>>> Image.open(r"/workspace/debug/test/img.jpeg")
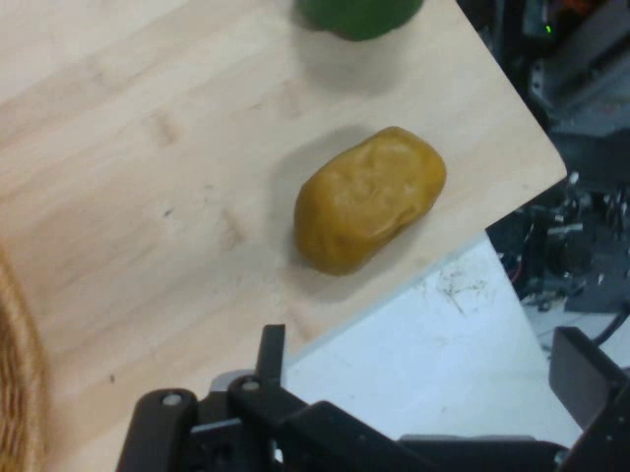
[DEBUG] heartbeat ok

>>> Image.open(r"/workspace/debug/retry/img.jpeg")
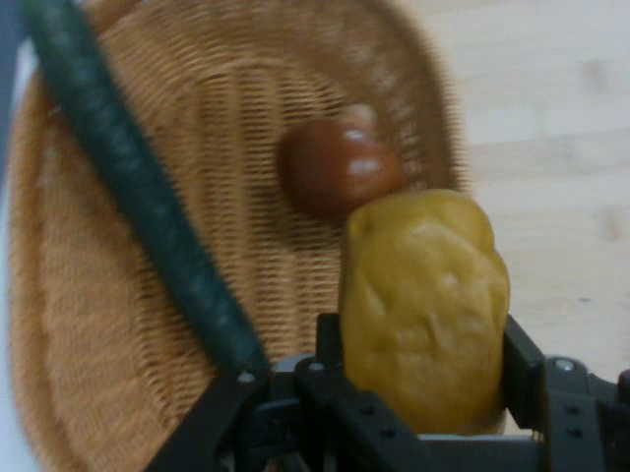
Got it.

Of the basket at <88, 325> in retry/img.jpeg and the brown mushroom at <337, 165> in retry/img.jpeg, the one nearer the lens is the brown mushroom.
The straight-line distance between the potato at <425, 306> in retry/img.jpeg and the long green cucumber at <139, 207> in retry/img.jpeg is 9.3 inches.
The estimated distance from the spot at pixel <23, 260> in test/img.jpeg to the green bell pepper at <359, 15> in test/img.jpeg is 9.1 inches.
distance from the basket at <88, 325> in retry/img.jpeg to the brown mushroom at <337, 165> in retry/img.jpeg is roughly 7.6 inches
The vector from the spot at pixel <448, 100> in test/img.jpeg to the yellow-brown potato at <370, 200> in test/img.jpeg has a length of 4.1 inches.
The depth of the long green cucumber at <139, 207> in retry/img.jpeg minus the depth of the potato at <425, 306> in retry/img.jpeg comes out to 7.7 inches.
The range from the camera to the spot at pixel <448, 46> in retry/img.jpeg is 15.7 inches.
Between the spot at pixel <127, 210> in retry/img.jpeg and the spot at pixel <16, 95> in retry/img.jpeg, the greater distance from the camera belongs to the spot at pixel <16, 95> in retry/img.jpeg.
